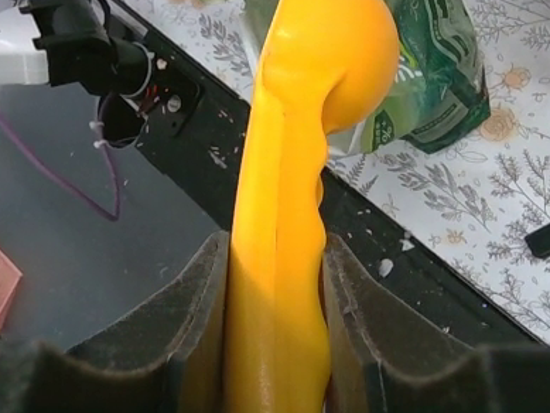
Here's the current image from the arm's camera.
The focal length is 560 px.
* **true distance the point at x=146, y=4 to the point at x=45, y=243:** 354 millimeters
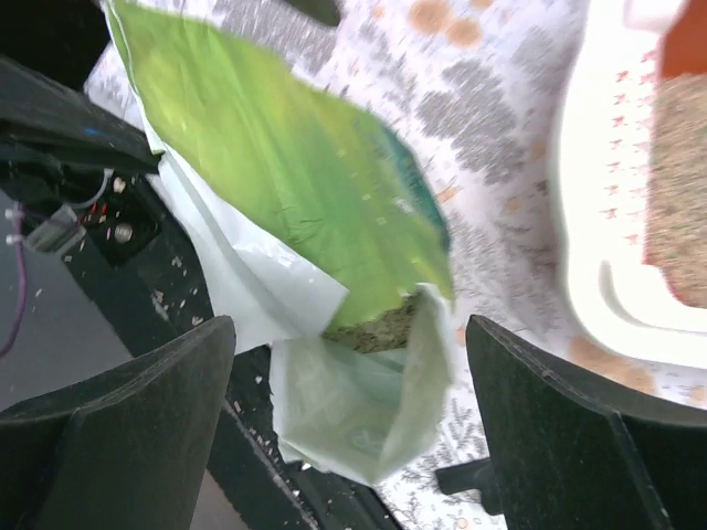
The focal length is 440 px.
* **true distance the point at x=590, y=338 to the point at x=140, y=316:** 416 millimeters
